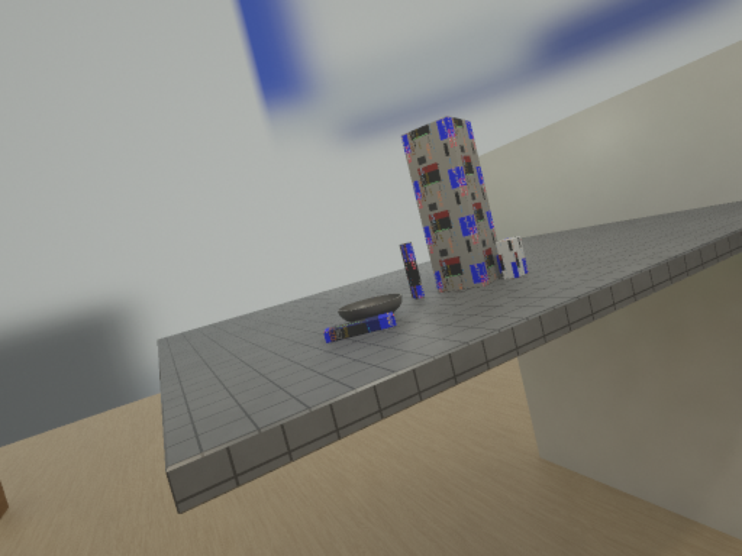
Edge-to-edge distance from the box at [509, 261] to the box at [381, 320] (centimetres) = 21.6
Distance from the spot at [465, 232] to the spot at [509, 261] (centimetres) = 7.8
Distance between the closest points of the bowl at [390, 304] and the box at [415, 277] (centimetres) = 7.2
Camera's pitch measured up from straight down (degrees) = 86
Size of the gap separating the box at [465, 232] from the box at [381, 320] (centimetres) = 17.1
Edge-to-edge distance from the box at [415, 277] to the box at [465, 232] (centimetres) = 2.4
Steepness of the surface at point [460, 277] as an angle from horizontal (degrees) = 90
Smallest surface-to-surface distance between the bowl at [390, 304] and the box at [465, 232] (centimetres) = 10.4
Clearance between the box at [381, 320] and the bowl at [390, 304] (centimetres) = 0.9
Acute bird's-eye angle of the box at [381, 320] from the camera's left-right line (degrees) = 1
